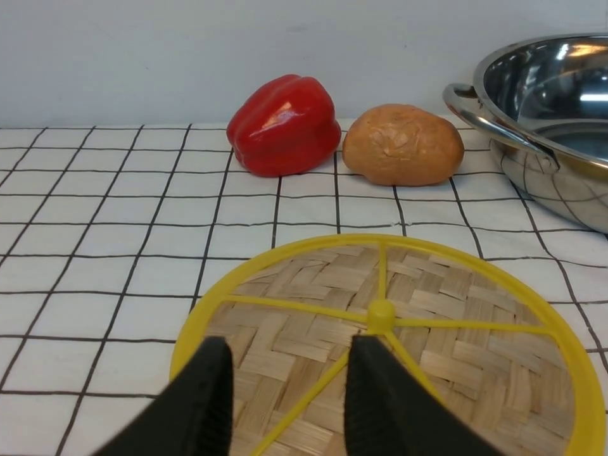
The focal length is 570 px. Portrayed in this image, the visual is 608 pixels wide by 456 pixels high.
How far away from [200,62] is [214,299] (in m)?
0.259

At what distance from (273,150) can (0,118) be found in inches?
11.19

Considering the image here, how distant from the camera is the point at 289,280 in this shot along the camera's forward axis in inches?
13.76

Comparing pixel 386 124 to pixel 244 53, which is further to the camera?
pixel 244 53

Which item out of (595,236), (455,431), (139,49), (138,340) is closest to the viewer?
(455,431)

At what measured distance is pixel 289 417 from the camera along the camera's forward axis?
0.930 feet

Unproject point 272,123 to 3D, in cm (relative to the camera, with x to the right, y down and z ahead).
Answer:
(-2.5, -8.0, 43.9)

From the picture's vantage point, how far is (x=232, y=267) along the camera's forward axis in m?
0.380

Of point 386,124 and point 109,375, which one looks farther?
point 386,124

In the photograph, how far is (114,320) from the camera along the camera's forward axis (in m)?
0.341

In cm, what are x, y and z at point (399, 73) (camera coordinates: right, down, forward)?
(8.7, -14.2, 53.4)

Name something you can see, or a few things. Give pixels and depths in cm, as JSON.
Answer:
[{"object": "pot", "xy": [586, 126], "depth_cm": 51.2}, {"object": "lid", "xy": [440, 329], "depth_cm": 31.6}]

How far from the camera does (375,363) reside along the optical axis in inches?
3.99

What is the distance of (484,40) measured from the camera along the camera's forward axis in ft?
1.709

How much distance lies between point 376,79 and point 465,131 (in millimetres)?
93

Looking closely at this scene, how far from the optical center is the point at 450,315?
0.325 metres

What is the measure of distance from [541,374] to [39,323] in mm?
281

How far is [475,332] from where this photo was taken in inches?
12.28
